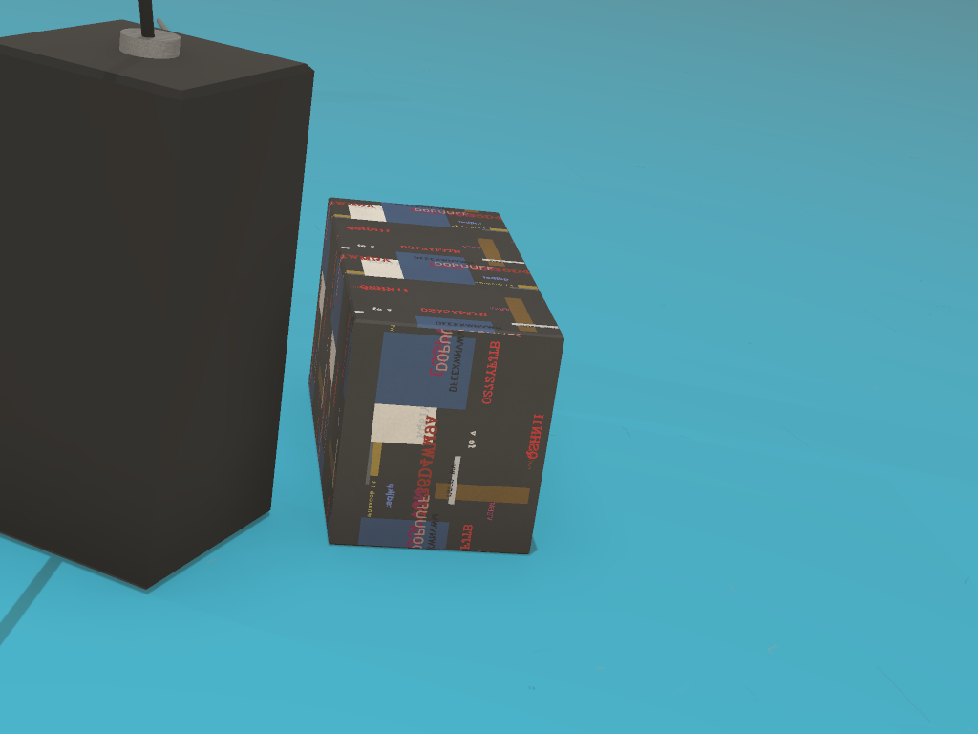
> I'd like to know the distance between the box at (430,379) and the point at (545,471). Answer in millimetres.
They're about 105 mm apart.
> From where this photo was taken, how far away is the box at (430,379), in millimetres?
About 511 mm.
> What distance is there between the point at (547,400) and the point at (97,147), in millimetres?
Estimated: 159 mm.
